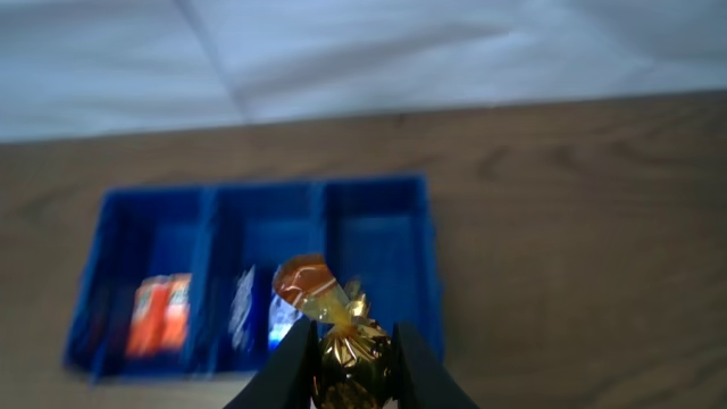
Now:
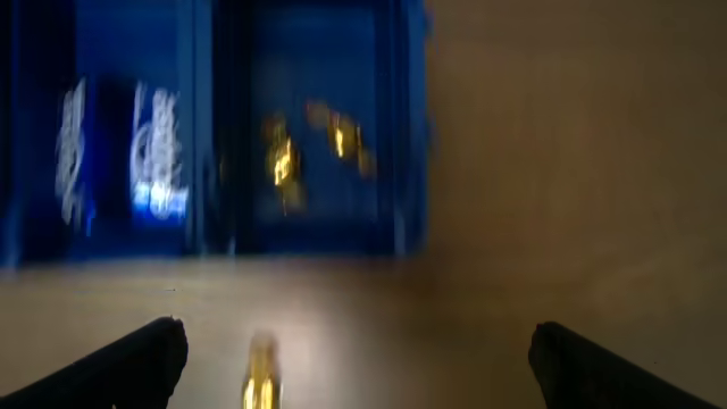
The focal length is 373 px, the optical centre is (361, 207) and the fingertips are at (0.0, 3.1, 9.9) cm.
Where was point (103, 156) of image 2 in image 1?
[257, 309]
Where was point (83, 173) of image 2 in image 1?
[248, 318]
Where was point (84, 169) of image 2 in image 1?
[249, 317]
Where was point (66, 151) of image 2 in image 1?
[239, 307]
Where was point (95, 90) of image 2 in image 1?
[259, 271]
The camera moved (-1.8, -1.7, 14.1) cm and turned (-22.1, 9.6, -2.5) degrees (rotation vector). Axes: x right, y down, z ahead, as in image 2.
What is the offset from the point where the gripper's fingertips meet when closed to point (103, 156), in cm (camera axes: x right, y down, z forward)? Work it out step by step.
Match in image 1: (257, 309)
Lens distortion: small
With the camera's turn undone = (257, 309) rotated by (22.1, -9.6, 2.5) degrees = (188, 158)
Parallax in x = 188 - 103 = 85 px
Pixels from centre = 188 - 361 = -173 px
Depth = (focal length * move right - pixels from centre * move ahead) / parallax = (373 * (-1.8) - (-173) * 14.1) / 85 = (-671.4 - (-2439.3)) / 85 = 1767.9 / 85 = 20.8 cm
Right of the camera = (x - centre x) * depth / focal length = (103 - 361) * 20.8 / 373 = -14.4 cm
Down from the camera = (y - centre y) * depth / focal length = (156 - 207) * 20.8 / 373 = -2.8 cm
From the fingertips = (right, down, depth) - fingertips = (-14.4, -2.8, 20.8) - (0.0, 3.1, 9.9) = (-14.4, -5.9, 10.9) cm
Between the fingers? no
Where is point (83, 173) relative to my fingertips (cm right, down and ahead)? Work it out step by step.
Match in image 1: (248, 318)
Lens distortion: small
With the camera's turn undone = (248, 318) rotated by (22.1, -9.6, 2.5) degrees = (179, 166)
Parallax in x = 179 - 83 = 96 px
Pixels from centre = 179 - 361 = -182 px
Depth = (focal length * move right - pixels from centre * move ahead) / parallax = (373 * (-1.8) - (-182) * 14.1) / 96 = (-671.4 - (-2566.2)) / 96 = 1894.8 / 96 = 19.7 cm
Right of the camera: about -14.8 cm
Down from the camera: about -1.9 cm
From the fingertips = (right, down, depth) - fingertips = (-14.8, -1.9, 19.7) - (0.0, 3.1, 9.9) = (-14.8, -5.0, 9.8) cm
Between the fingers? no
